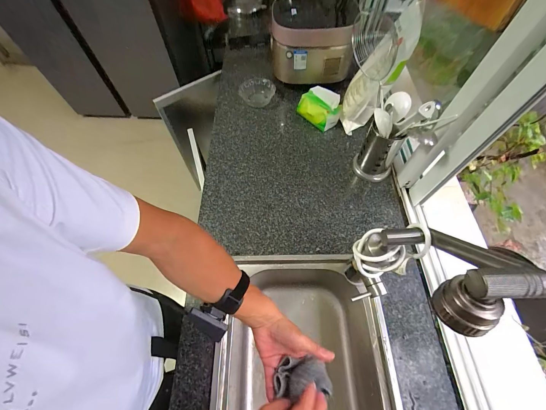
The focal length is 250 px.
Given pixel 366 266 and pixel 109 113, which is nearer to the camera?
pixel 366 266

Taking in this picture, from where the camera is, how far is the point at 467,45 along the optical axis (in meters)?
0.724

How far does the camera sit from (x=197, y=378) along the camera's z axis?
0.519 meters

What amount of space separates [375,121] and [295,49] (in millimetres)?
395

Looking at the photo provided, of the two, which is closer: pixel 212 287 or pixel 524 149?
pixel 212 287

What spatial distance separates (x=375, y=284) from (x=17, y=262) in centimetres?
53.4

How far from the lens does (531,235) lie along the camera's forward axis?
161.6cm

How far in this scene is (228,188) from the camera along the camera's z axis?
74.6 cm

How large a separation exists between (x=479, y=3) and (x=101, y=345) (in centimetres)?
80.3

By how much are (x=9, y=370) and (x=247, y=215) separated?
1.799 ft

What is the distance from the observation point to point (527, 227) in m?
1.629

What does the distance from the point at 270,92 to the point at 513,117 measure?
27.13 inches

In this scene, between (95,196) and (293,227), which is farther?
(293,227)

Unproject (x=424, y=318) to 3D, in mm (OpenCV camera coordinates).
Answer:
(349, 263, 568)

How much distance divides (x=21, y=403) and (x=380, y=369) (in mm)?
588

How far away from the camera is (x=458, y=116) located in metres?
0.513

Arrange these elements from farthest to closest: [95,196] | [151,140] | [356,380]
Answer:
[151,140], [356,380], [95,196]

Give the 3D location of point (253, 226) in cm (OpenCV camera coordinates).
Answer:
(-5.6, 5.9, 68.7)

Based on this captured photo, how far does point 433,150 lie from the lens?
0.591m

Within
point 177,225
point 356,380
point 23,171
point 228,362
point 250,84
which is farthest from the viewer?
point 250,84

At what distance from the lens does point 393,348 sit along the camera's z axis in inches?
21.22

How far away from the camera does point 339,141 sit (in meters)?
0.831

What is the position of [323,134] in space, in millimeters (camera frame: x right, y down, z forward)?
(175, -244, 848)
